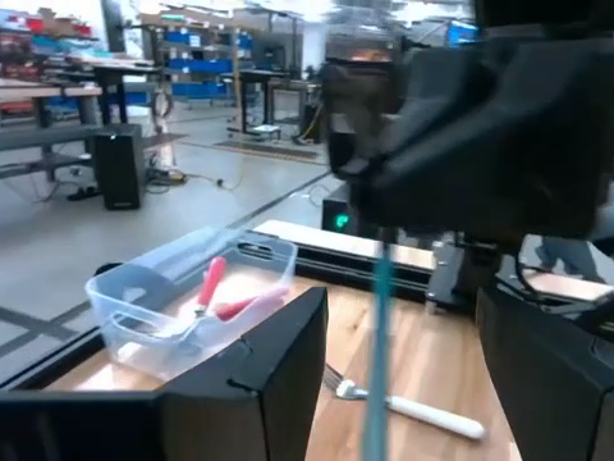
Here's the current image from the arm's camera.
the fork left-right relation to gripper: Right.
Wrist-cam up/down from the gripper axis toward the fork: Down.
